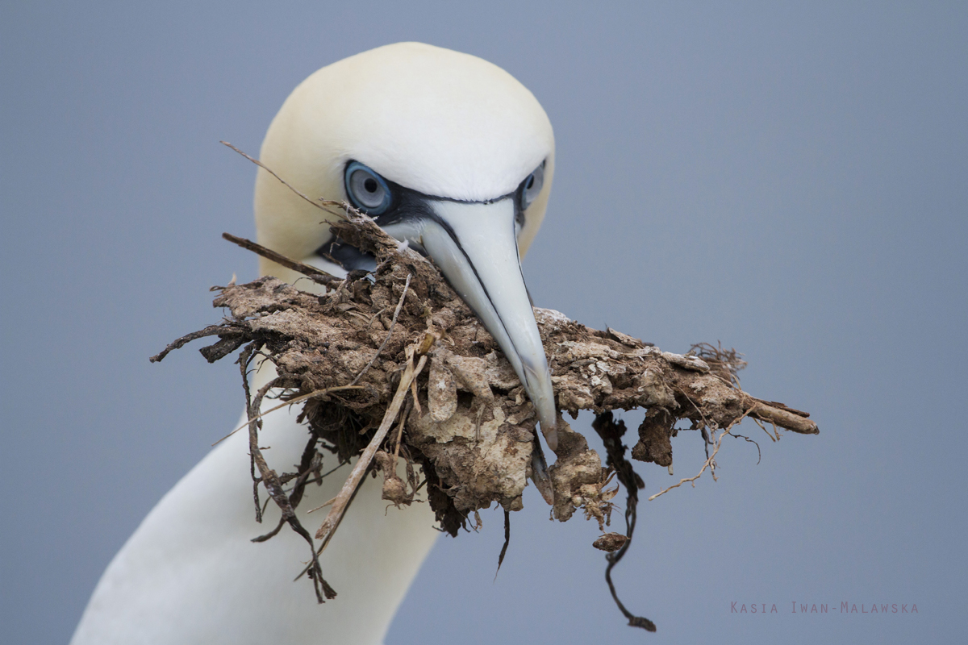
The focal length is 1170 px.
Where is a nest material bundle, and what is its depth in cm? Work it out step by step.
Pixel: (461, 394)
Endpoints: (176, 341), (810, 433)
Apparent size = √((810 - 176)² + (433 - 341)²) = 641 px
True size ≈ 17.6 cm
Distance from the camera = focal length × true size / apparent size = 1170 × 17.6 / 641 = 32.1 cm
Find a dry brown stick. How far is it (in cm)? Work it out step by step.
Pixel: (369, 451)
Endpoints: (319, 551), (415, 345)
Apparent size = √((415 - 319)² + (551 - 345)²) = 227 px
True size ≈ 5.8 cm
Distance from the camera = focal length × true size / apparent size = 1170 × 5.8 / 227 = 29.9 cm
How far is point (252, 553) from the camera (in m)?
0.41
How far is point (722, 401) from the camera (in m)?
0.33
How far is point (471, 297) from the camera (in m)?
0.33
